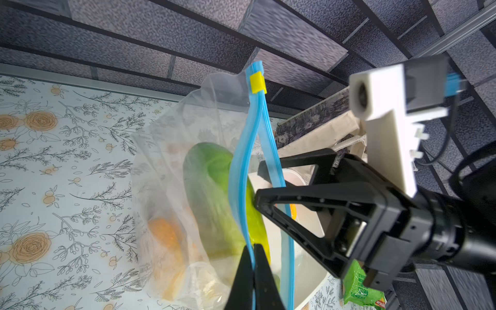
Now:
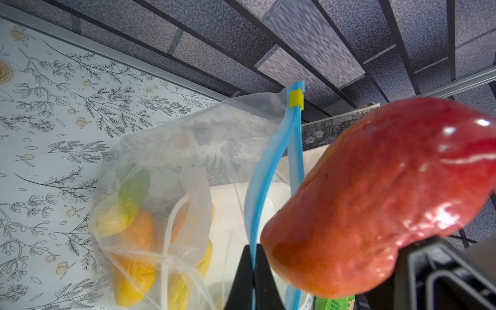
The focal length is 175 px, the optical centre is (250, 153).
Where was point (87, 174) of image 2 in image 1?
[120, 187]
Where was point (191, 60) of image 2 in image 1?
[187, 78]
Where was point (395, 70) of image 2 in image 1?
[377, 41]
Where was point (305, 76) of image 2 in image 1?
[291, 68]
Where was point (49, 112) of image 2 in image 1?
[85, 144]
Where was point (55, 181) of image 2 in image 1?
[98, 195]
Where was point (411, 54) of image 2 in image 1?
[388, 22]
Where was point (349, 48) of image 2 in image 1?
[324, 33]
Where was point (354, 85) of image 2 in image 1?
[341, 65]
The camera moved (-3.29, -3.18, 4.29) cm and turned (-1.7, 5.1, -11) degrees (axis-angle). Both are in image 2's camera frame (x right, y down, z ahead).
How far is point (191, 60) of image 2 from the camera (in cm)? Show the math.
Same point in image 1: (187, 78)
Lens distortion: small, but non-square pixels can throw off triangulation
Estimated depth ≈ 41.4 cm
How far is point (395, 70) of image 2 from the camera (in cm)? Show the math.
Same point in image 1: (377, 41)
Lens distortion: small, but non-square pixels can throw off triangulation
Estimated depth ≈ 50.7 cm
